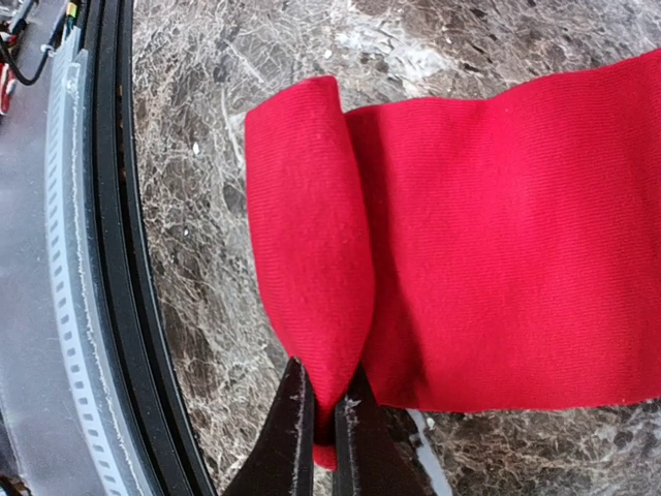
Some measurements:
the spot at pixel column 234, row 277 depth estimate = 12.1 centimeters
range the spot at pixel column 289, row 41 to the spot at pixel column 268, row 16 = 2.1 centimeters
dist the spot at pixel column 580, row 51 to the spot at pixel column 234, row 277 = 13.1 centimeters
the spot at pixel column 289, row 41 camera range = 11.3 centimeters
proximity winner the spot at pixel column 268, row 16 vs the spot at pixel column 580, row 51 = the spot at pixel column 580, row 51
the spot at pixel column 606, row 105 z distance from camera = 6.1 centimeters
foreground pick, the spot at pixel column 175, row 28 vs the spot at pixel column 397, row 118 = the spot at pixel column 397, row 118
